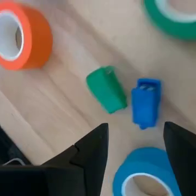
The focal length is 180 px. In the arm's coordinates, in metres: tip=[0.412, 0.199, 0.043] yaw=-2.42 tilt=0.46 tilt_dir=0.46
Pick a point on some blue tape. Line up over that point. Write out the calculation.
Blue tape: at (146, 173)
Spot straight below the gripper: (148, 116)
Error right in the image ≈ 0.002 m
Error up in the image ≈ -0.047 m
Image right, in the arm's axes = (cos(yaw), sin(yaw)) = (cos(-2.42), sin(-2.42)) = (-0.751, -0.661)
Image up, in the arm's axes = (-sin(yaw), cos(yaw)) = (0.661, -0.751)
Move = error right × image right + error up × image up = 0.002 × (-0.751, -0.661) + (-0.047) × (0.661, -0.751) = (-0.033, 0.034) m
Target = tip + move = (0.412, 0.199) + (-0.033, 0.034) = (0.379, 0.233) m
Length of the move = √((-0.033)² + 0.034²) = 0.047 m
Lined up before moving (within 0.02 m)? 0.047 ≥ 0.02, so no
